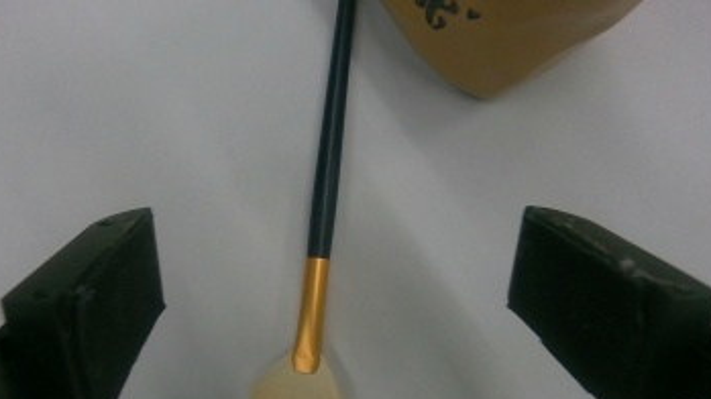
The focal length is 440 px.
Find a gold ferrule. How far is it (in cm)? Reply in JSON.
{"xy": [310, 330], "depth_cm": 13.7}
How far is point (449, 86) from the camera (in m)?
0.15
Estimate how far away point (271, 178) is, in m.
0.15
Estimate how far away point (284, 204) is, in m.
0.15
